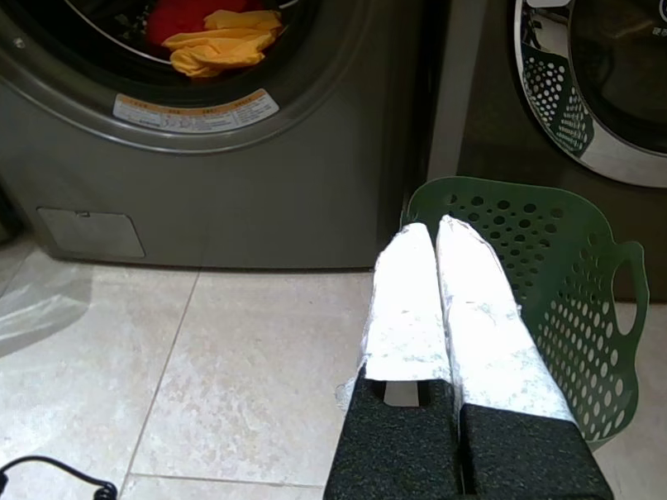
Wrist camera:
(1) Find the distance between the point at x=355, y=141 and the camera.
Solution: 832 millimeters
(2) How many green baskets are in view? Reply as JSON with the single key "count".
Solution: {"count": 1}
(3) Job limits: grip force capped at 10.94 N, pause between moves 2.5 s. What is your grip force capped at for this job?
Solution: My grip force is capped at 10.94 N.
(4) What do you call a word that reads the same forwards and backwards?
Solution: A palindrome
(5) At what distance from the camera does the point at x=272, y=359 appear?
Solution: 952 millimeters
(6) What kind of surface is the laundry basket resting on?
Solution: It is resting on a light-coloured tiled floor.
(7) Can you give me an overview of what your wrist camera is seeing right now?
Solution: I see two dark grey front-loading laundry machines standing on a tiled floor, with yellow and red cloth inside the open drum of the left one. A green plastic basket with holes sits in front of the right one. My two gripper fingers, with white coverings on their ends, reach in from the bottom of the view.
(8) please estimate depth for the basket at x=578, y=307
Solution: 752 millimeters
